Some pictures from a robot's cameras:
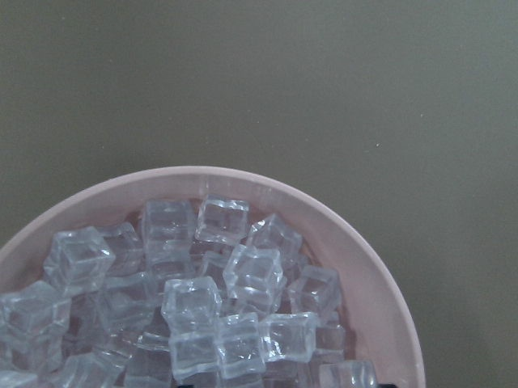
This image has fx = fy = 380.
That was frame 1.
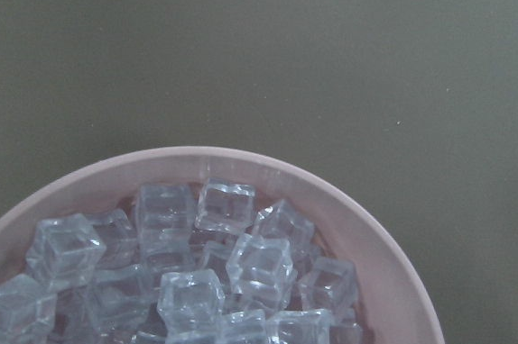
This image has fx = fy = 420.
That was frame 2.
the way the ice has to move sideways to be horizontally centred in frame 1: right.
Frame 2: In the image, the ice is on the left.
